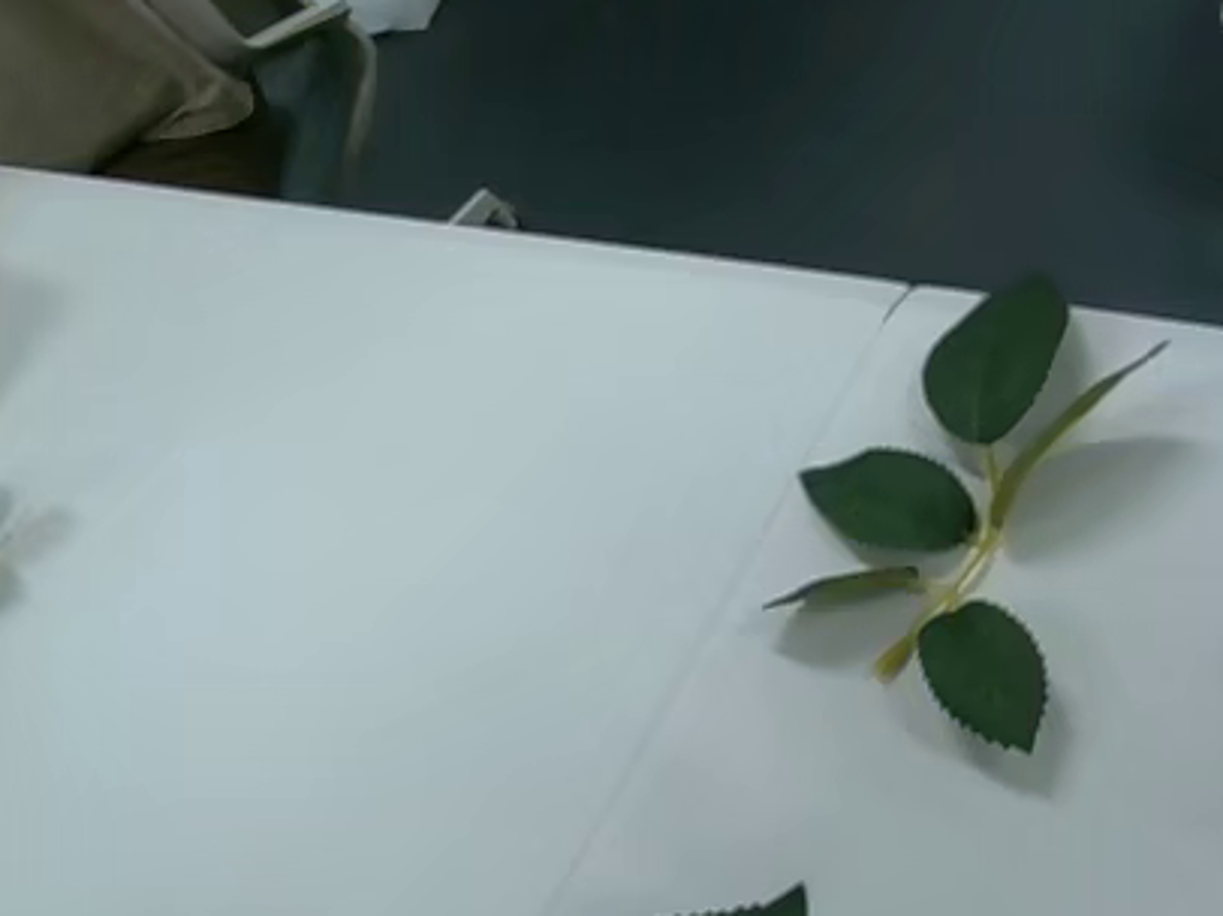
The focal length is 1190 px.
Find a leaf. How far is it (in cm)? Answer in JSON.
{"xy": [983, 378], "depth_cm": 33.0}
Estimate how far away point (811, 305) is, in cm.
39.1
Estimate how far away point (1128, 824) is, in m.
0.272
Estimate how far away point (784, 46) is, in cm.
164.5
